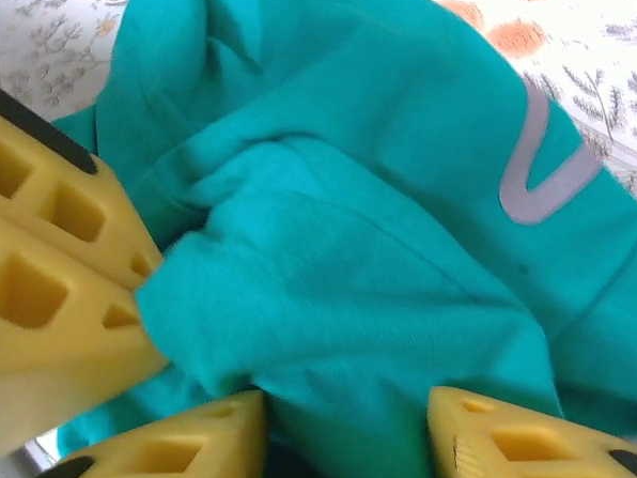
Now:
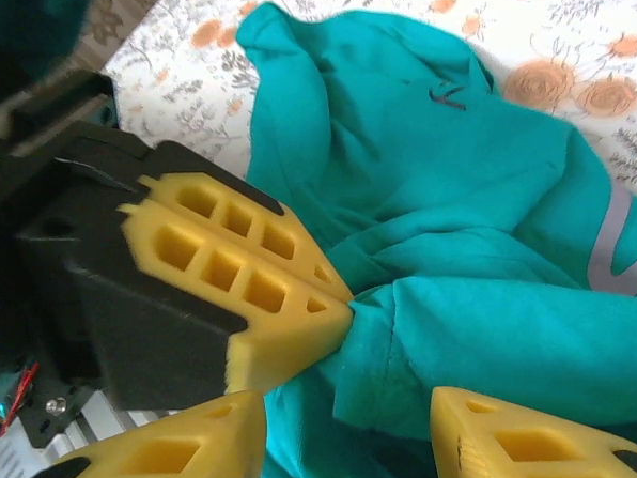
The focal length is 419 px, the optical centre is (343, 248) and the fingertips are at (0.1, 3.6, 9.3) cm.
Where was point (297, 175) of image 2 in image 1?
[156, 83]
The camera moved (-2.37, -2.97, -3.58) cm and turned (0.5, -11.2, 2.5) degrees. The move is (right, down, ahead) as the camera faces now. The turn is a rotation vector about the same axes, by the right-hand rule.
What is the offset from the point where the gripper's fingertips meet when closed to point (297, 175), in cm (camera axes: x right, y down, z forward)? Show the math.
Match in image 1: (156, 83)
Lens distortion: small
With the camera's turn undone = (156, 83) rotated by (-0.5, 11.2, -2.5) degrees = (242, 104)
Disparity in y = 104 - 175 = -71 px
Pixels from centre = 104 - 248 = -144 px
Depth = (focal length · move down - pixels from centre · move ahead) / disparity = (419 · (-2.97) - (-144) · (-3.58)) / (-71) = (-1244.43 - 515.52) / (-71) = -1759.95 / (-71) = 24.8 cm
Right of the camera = (x - centre x) · depth / focal length = (297 - 343) · 24.8 / 419 = -2.7 cm
Down from the camera = (y - centre y) · depth / focal length = (175 - 248) · 24.8 / 419 = -4.3 cm
Offset = (right, down, depth) - fingertips = (-2.7, -4.3, 24.8) - (0.1, 3.6, 9.3) = (-2.8, -7.9, 15.5) cm
Is that point where the fingertips would close? no
